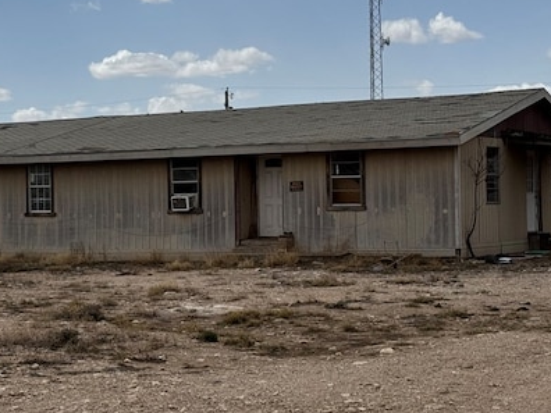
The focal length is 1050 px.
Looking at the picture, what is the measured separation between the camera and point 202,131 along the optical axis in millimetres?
23494

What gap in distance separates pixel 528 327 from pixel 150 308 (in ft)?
15.0

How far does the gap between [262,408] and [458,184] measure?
43.1ft

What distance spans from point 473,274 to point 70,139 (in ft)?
36.4

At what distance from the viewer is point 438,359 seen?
8.55 meters

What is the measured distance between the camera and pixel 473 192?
20.0 meters

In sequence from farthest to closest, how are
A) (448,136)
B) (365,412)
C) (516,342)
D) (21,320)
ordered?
(448,136), (21,320), (516,342), (365,412)

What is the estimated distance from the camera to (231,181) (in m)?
21.5

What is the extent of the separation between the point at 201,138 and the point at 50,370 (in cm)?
1445

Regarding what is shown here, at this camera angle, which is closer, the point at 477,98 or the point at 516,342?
the point at 516,342

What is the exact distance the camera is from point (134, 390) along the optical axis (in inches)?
294

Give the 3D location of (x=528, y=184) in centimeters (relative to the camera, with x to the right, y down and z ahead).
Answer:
(543, -47, 2290)

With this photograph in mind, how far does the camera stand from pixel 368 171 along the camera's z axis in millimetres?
20293

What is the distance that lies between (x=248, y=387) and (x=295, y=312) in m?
4.34

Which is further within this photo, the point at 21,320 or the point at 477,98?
the point at 477,98

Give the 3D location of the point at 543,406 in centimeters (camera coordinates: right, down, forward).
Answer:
(170, 128, 673)

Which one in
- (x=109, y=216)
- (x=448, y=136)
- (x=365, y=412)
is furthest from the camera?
(x=109, y=216)

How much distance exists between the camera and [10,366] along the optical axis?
8357 millimetres

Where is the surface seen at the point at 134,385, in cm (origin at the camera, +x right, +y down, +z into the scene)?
(-103, 131, 761)

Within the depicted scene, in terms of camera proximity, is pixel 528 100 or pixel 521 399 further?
pixel 528 100

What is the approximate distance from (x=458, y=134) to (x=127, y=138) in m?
8.13

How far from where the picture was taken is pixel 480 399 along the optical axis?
7014mm

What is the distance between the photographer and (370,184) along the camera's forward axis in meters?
20.3
